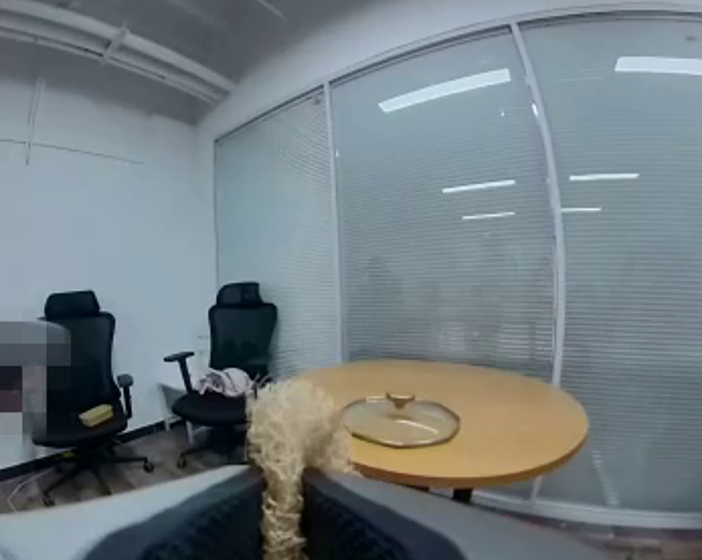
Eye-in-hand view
What margin of depth does pixel (199, 164) have over pixel (49, 292)? Report lengths in metres.

~1.07 m

Say the depth of pixel (363, 77). Report lengths in metres.

~1.76 m

Estimate how far from the lens pixel (413, 89) is. Report lengths in metres.

~1.61 m

What's the depth to pixel (280, 419)? Report lengths in metres.

~0.11 m

Camera-wise, pixel (280, 514) or pixel (114, 184), which is closer?

pixel (280, 514)

